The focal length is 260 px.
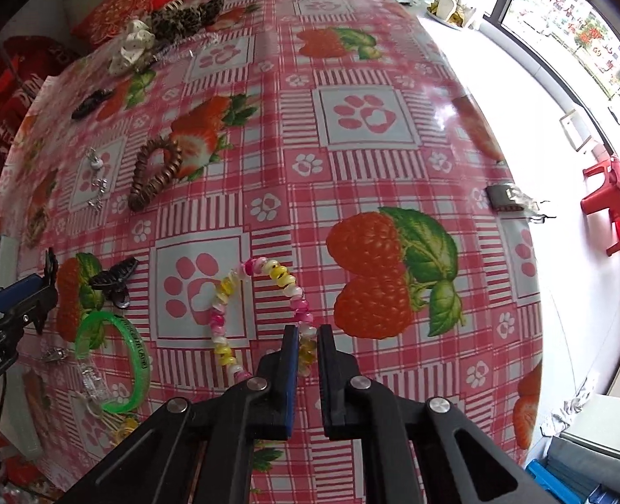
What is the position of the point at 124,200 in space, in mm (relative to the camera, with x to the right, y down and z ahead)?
(-153, -45, 172)

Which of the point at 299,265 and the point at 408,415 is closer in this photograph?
the point at 408,415

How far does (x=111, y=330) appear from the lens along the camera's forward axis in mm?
147

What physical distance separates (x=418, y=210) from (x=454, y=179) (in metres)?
0.045

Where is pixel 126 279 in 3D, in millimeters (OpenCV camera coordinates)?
(-127, 17, 146)

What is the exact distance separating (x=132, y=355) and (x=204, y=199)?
116 mm

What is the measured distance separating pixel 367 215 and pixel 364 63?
0.165 m

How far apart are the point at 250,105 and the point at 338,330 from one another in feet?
0.602

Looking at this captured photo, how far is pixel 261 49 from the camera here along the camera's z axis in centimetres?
20.9

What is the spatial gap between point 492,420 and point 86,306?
1.081 ft

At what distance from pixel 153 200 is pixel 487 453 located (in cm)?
22.9

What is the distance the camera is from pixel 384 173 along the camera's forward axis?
0.166m

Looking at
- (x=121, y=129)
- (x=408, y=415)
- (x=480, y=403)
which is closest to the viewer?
(x=408, y=415)

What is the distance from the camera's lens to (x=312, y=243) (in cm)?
15.5

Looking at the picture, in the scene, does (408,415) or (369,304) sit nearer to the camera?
(408,415)

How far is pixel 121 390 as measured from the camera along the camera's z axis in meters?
0.136

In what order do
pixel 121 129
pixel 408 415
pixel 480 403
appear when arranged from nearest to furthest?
pixel 408 415, pixel 480 403, pixel 121 129

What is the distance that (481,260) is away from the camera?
15.1 centimetres

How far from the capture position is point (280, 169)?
0.548 feet

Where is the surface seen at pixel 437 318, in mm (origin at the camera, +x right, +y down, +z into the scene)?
(79, 40, 142)

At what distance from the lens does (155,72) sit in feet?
0.713

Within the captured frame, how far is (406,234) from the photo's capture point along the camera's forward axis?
0.155 m

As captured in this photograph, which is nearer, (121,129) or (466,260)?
(466,260)
